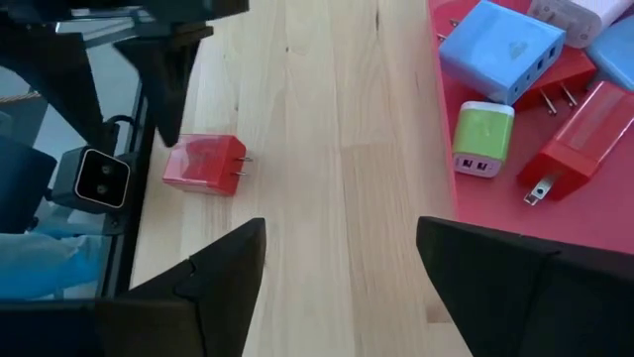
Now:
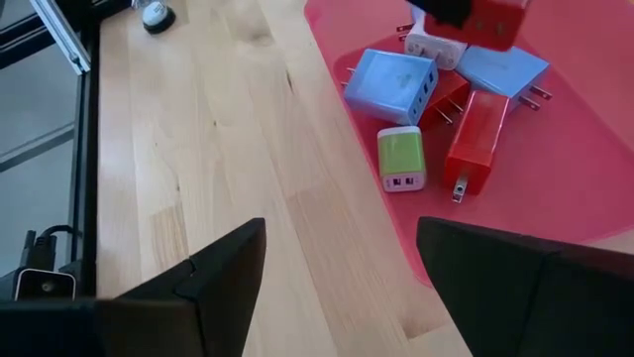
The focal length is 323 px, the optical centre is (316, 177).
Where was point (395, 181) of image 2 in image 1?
[465, 162]
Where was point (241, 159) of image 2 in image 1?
[305, 93]
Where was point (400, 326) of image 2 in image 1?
[424, 307]
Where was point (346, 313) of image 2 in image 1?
[372, 279]
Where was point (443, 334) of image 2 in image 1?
hidden
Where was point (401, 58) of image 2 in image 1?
[523, 20]
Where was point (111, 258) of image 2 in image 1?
[163, 156]
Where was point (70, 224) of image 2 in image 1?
[133, 118]
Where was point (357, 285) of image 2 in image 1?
[391, 255]
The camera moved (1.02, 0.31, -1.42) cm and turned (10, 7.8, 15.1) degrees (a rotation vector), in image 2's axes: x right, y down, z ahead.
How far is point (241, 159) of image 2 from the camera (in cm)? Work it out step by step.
Same point in image 1: (305, 93)
Lens distortion: small
Corrected for the turn = (305, 93) rotated by (-10, -7.8, -15.1) degrees = (248, 161)
Disparity in x = 248 - 241 = 7 px, too small to triangulate
Estimated depth ≈ 30.5 cm
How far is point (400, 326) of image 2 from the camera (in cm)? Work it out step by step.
Same point in image 1: (424, 307)
Lens distortion: small
Corrected for the turn = (424, 307) rotated by (-10, -7.8, -15.1) degrees = (422, 340)
Disparity in x = 422 - 400 = 22 px
Pixels from centre = 422 - 316 = 106 px
Depth = (focal length * move right - pixels from centre * move ahead) / disparity = (323 * 1.02 - 106 * (-1.42)) / 22 = (329.46 - (-150.52)) / 22 = 479.98 / 22 = 21.8 cm
